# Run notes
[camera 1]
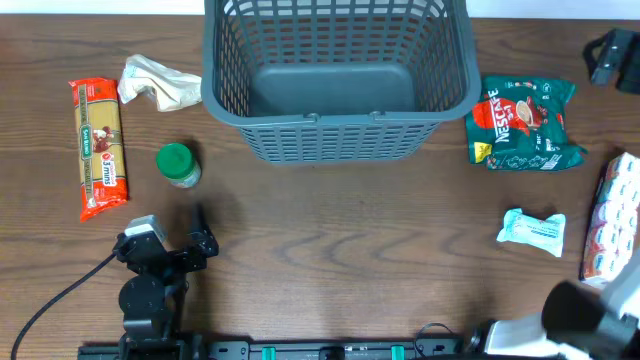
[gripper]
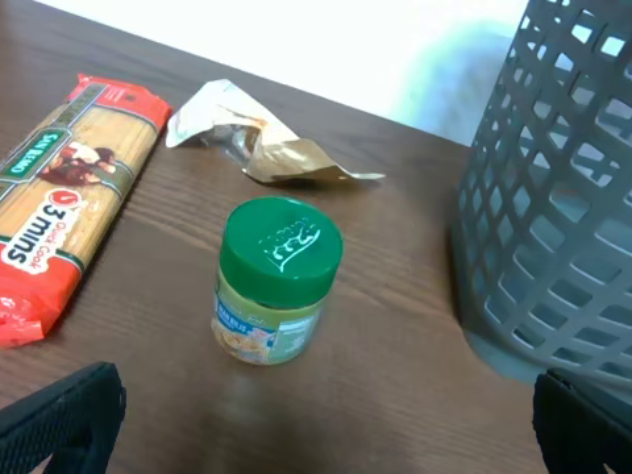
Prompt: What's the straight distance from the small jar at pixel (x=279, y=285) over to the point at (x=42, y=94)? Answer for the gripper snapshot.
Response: Straight-line distance, the small jar at pixel (x=279, y=285) to the point at (x=42, y=94): 378 millimeters.

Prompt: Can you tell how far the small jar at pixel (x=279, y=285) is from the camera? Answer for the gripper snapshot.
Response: The z-distance from the camera to the small jar at pixel (x=279, y=285) is 212 millimeters.

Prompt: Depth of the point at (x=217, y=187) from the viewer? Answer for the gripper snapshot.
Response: The distance from the camera to the point at (x=217, y=187) is 389 millimeters.

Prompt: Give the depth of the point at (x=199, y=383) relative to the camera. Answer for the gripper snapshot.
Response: The camera's distance to the point at (x=199, y=383) comes out to 247 millimeters.

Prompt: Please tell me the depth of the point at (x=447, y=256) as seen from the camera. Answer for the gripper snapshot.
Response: Looking through the camera, the point at (x=447, y=256) is about 399 millimeters away.

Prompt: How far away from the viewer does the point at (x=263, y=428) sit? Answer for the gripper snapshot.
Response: The depth of the point at (x=263, y=428) is 236 millimeters.

